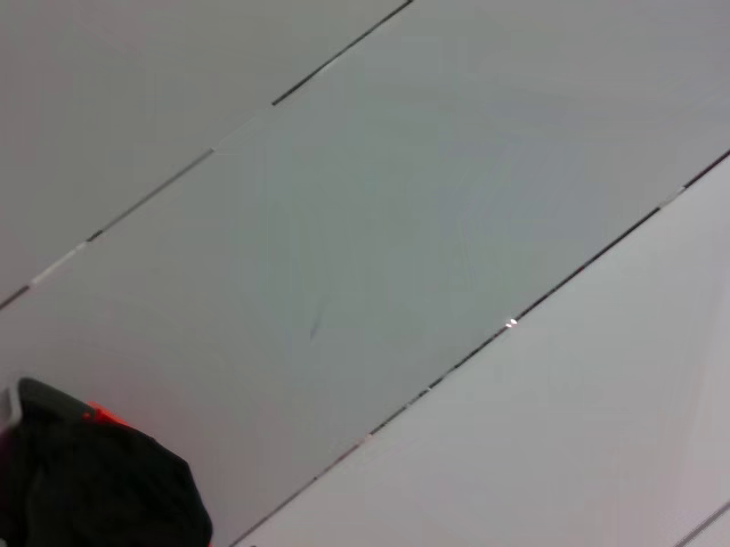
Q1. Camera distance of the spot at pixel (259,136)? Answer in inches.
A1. The spot at pixel (259,136) sits 30.8 inches from the camera.

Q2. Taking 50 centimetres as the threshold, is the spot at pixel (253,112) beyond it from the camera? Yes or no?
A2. yes

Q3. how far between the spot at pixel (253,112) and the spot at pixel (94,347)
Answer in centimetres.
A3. The spot at pixel (253,112) and the spot at pixel (94,347) sit about 32.7 centimetres from each other.

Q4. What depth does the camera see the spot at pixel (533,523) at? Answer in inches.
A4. The spot at pixel (533,523) lies at roughly 28.8 inches from the camera.

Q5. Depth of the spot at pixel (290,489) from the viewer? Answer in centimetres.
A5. The depth of the spot at pixel (290,489) is 91.5 centimetres.

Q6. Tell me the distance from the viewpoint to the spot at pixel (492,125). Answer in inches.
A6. The z-distance from the camera to the spot at pixel (492,125) is 33.1 inches.

